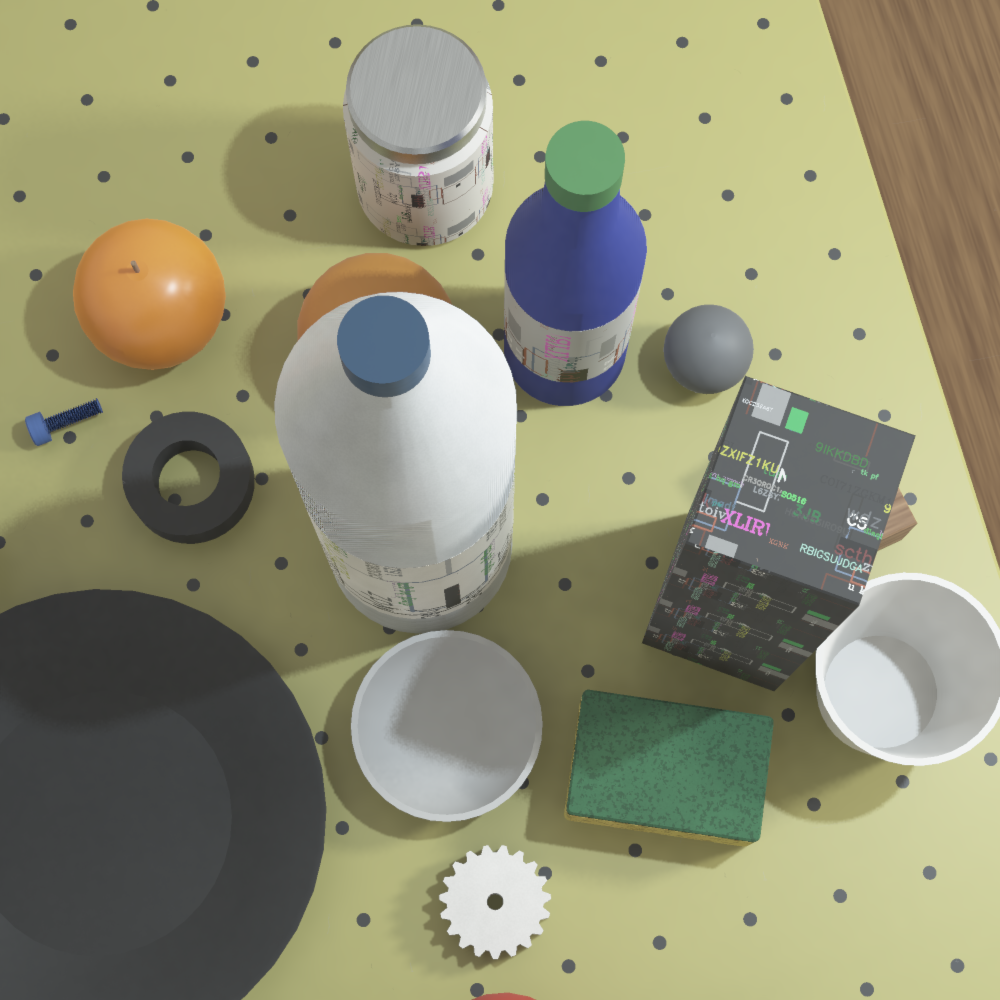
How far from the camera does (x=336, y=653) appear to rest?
3.033ft

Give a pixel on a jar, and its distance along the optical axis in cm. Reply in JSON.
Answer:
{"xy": [420, 134], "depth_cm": 86.4}

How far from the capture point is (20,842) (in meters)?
0.900

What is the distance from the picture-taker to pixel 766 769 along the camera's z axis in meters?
0.874

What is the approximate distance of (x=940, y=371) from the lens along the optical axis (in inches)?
65.53

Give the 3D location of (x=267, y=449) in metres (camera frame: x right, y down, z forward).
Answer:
(-0.113, -0.024, 0.948)

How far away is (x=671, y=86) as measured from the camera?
992 mm

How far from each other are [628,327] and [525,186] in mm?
133

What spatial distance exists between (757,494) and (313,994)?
0.338m

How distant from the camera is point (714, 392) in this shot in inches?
36.76

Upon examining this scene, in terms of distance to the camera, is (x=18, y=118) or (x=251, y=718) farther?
(x=18, y=118)

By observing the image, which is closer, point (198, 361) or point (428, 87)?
point (428, 87)

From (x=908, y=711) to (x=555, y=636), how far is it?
0.553 ft

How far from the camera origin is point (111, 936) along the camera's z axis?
0.890m

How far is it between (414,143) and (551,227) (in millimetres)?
115

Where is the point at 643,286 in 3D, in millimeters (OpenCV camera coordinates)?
(71, -105, 967)

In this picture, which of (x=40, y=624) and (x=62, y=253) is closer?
(x=40, y=624)

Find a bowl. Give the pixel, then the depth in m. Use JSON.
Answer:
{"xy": [446, 725], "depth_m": 0.913}

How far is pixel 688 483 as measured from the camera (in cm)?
94.4
